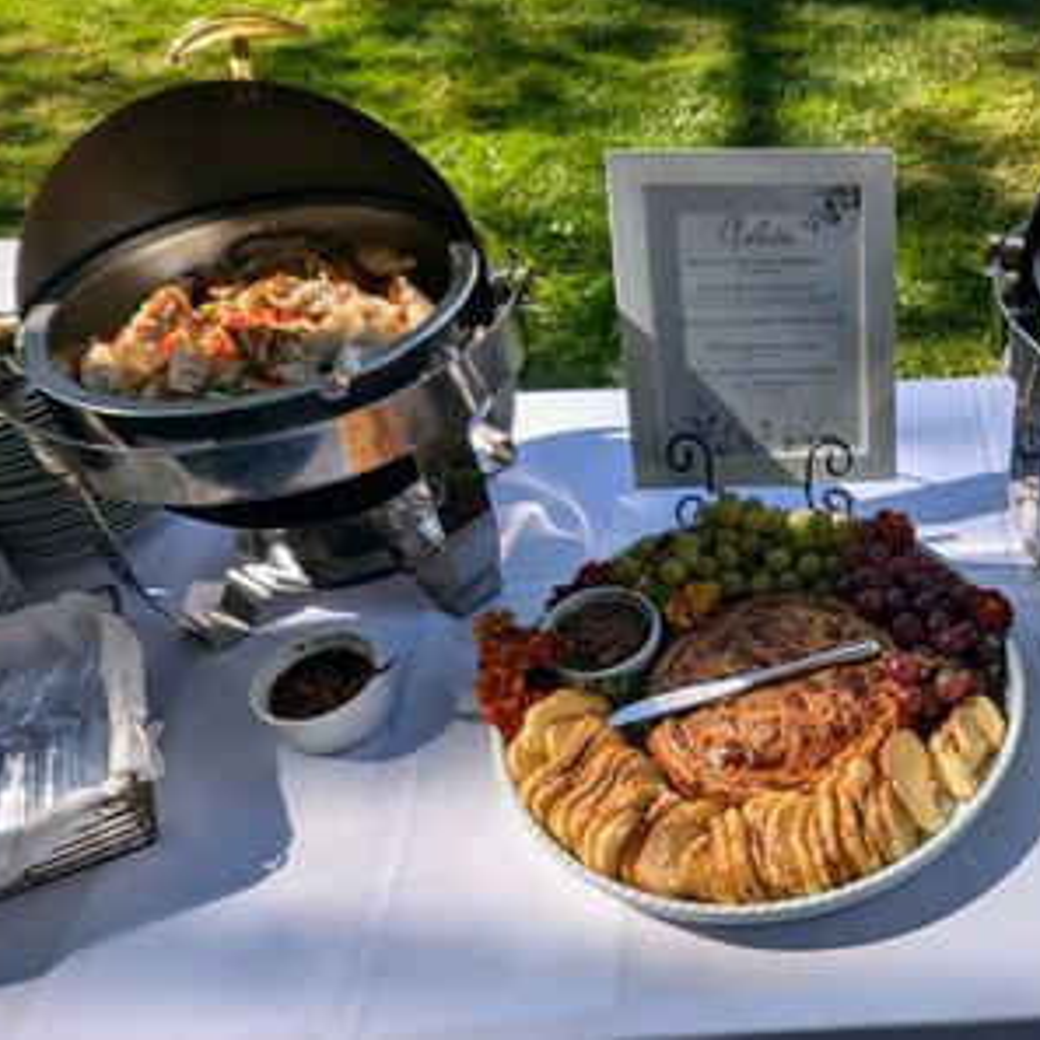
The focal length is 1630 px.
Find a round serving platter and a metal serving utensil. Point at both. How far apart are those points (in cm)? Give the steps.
Round serving platter: pixel (821, 898), depth ≈ 108.1 cm
Metal serving utensil: pixel (740, 684), depth ≈ 122.2 cm
Offset across the image ≈ 13.2 cm
Depth offset = 122.2 - 108.1 = 14.1 cm
Straight-line distance = √(offset across the image² + depth offset²) = √(13.2² + 14.1²) = 19.3 cm
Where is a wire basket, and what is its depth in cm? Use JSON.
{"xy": [71, 856], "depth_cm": 114.4}
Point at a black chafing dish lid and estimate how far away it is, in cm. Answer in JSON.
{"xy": [215, 169], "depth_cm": 142.2}
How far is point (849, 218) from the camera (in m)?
1.354
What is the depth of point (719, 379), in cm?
143.3
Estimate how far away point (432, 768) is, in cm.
123.9
